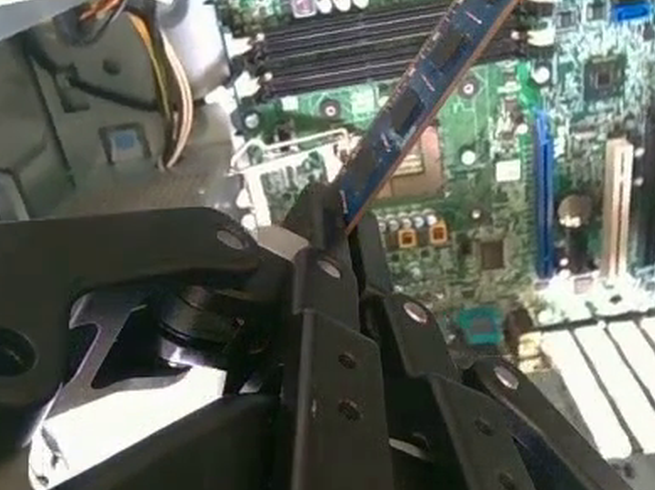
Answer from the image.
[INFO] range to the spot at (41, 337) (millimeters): 73
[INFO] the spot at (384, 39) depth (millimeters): 341
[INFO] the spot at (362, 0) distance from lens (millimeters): 326
